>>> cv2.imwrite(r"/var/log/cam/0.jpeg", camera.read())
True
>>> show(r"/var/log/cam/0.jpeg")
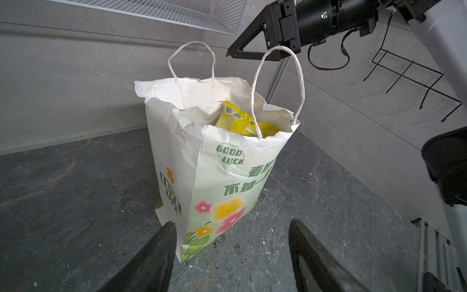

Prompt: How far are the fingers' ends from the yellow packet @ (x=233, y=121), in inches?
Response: ~9.1 inches

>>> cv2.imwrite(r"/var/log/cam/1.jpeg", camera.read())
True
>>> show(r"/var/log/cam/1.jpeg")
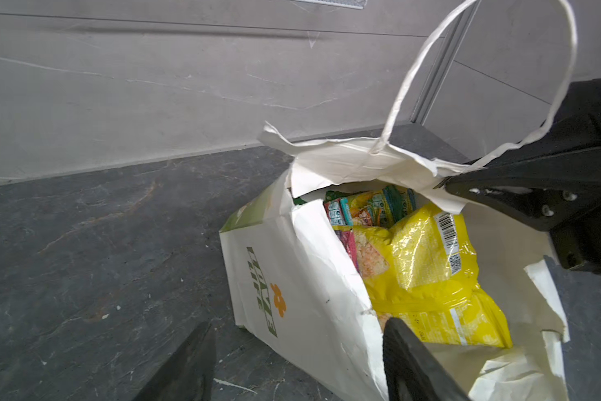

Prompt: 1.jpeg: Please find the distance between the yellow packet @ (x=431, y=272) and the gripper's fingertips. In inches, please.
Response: ~6.7 inches

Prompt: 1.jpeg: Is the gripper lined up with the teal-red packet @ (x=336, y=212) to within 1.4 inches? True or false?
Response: false

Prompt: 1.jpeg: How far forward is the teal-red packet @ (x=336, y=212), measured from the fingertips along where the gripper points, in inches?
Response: ~7.2 inches

